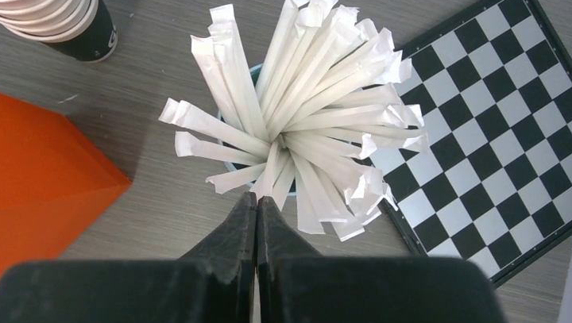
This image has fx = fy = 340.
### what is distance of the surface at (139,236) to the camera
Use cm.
Approx. 38.8 centimetres

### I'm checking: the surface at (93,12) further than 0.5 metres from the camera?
No

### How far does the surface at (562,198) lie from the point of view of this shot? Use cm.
Approx. 46.1 centimetres

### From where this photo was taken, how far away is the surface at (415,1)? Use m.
Approx. 0.456 metres

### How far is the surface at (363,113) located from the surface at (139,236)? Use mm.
Approx. 300 millimetres

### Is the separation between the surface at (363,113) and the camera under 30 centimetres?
Yes

